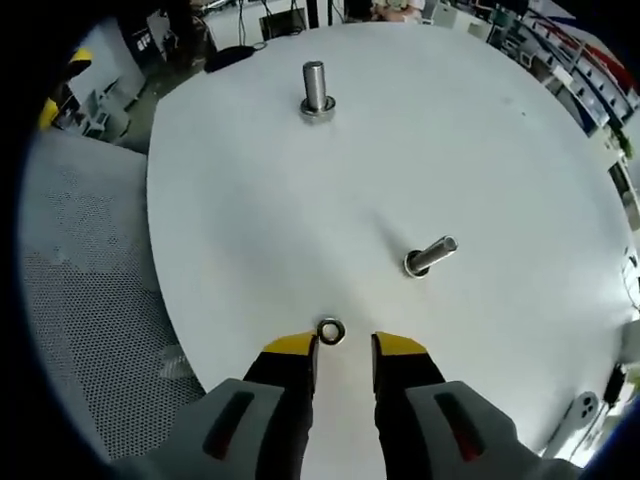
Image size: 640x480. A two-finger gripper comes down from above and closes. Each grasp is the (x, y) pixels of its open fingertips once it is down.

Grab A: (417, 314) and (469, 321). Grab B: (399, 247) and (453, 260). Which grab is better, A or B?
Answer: B

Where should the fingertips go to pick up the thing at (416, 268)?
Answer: [[420, 228], [433, 288]]

